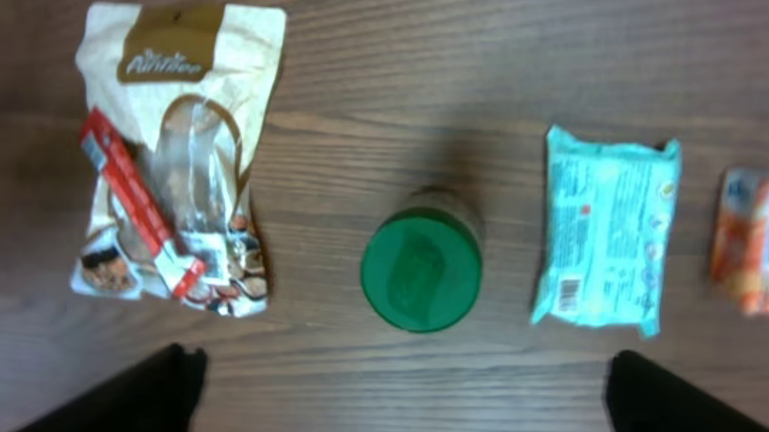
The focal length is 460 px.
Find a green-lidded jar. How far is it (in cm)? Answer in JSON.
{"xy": [423, 253], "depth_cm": 24.4}
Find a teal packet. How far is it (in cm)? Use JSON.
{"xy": [613, 181], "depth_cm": 27.5}
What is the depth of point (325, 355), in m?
0.360
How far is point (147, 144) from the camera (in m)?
0.332
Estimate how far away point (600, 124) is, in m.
0.295
